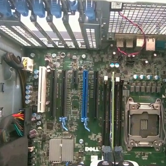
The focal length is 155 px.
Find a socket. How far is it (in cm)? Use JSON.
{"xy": [144, 123], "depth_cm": 29.8}
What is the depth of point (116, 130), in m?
0.296
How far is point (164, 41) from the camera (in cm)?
29.2
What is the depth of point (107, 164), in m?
0.098
